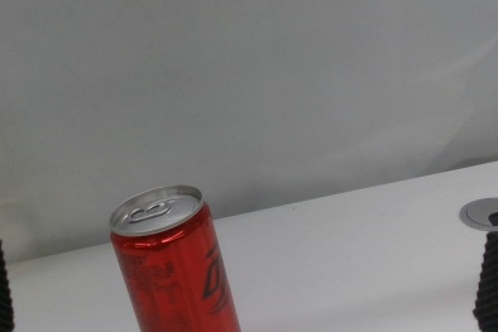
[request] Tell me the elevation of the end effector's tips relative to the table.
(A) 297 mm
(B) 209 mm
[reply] B
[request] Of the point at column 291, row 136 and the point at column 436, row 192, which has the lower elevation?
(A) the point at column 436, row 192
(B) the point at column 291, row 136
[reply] A
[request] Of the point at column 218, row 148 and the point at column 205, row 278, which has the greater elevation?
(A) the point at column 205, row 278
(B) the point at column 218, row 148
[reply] A
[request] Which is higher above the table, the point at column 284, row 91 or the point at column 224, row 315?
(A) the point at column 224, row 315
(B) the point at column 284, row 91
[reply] B
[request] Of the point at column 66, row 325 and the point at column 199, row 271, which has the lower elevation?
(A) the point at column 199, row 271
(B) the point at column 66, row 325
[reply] B
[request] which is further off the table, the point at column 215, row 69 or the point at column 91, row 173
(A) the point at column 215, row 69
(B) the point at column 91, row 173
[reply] A
